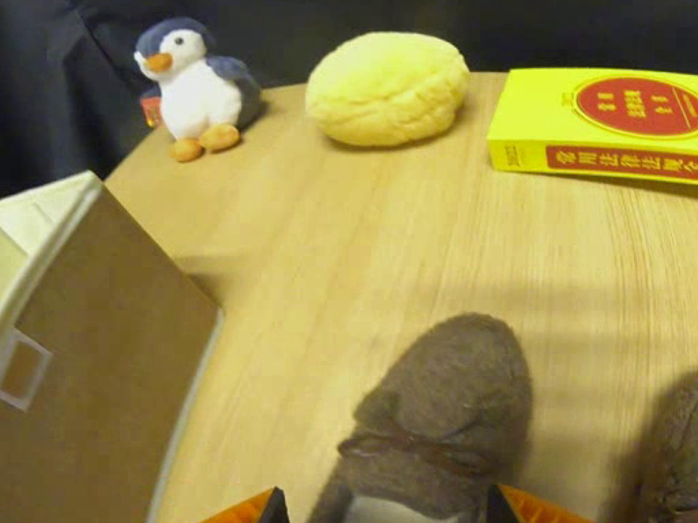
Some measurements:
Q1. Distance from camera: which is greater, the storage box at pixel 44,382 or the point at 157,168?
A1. point at 157,168

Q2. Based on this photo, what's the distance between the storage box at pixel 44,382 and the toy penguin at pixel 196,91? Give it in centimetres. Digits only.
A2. 45.1

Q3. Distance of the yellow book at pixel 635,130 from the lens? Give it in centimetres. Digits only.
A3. 29.8

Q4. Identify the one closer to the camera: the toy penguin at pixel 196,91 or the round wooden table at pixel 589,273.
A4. round wooden table

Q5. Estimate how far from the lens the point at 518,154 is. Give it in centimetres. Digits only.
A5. 35.3

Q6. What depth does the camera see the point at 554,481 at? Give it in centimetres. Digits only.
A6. 19.8

